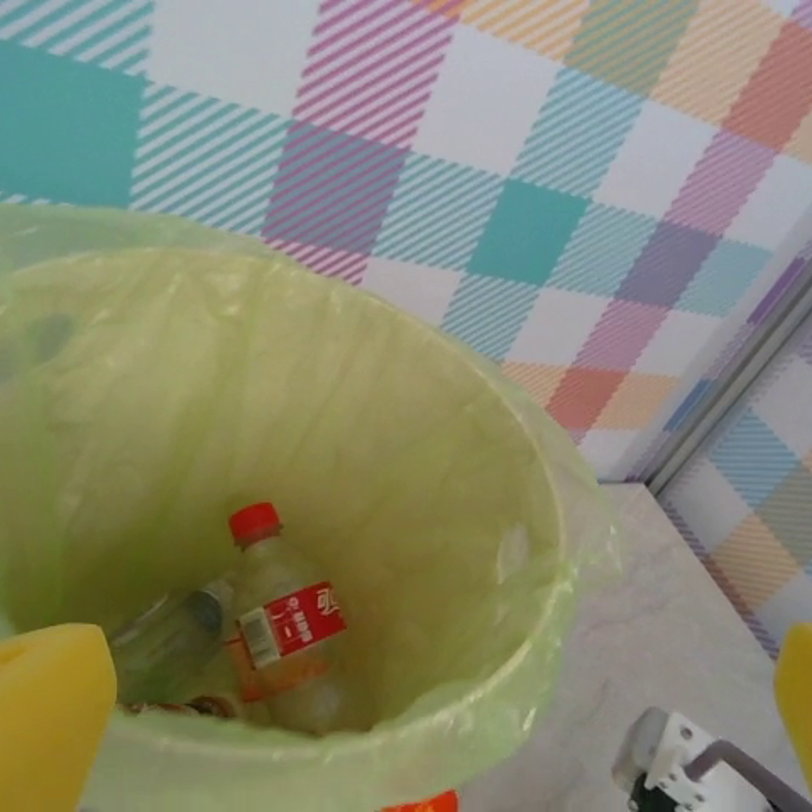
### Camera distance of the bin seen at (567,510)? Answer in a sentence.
It's about 285 mm away.

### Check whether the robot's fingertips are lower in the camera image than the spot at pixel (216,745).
No.

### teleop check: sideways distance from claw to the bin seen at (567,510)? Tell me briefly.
55 mm right, roughly.

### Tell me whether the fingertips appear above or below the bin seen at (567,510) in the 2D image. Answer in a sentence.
The fingertips appear below the bin seen at (567,510) in the 2D image.

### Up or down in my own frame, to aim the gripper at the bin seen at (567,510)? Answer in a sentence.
It's down.

